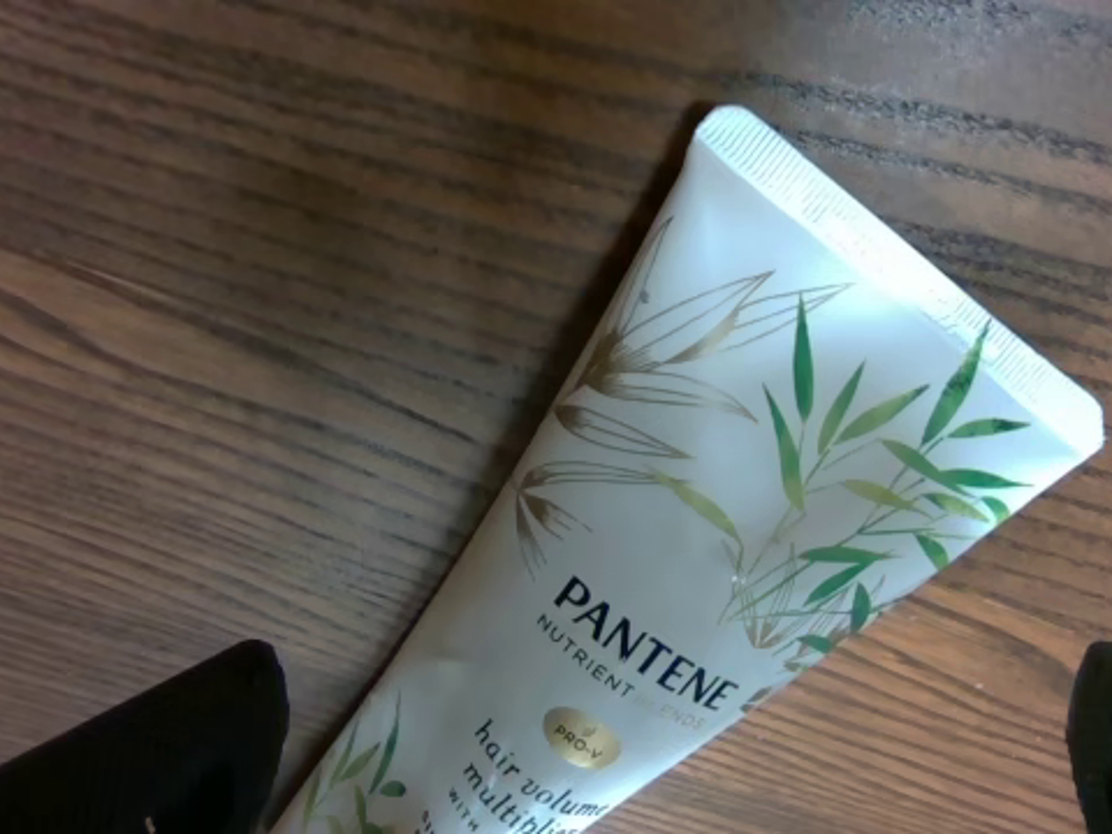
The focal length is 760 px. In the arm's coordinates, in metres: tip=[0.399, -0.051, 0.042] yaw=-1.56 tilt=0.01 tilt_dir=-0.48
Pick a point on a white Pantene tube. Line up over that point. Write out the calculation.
White Pantene tube: pixel (807, 427)
Where the gripper would land: (655, 609)
Error right in the image ≈ 0.022 m
Error up in the image ≈ 0.024 m
Image right, in the arm's axes = (cos(yaw), sin(yaw)) = (cos(-1.56), sin(-1.56)) = (0.011, -1.000)
Image up, in the arm's axes = (-sin(yaw), cos(yaw)) = (1.000, 0.011)
Move = error right × image right + error up × image up = 0.022 × (0.011, -1.000) + 0.024 × (1.000, 0.011) = (0.024, -0.022) m
Goal = tip + move = (0.399, -0.051) + (0.024, -0.022) = (0.423, -0.073) m
Distance to move = √(0.024² + (-0.022)²) = 0.033 m
Lined up before the move (within 0.02 m)? 0.033 ≥ 0.02, so no
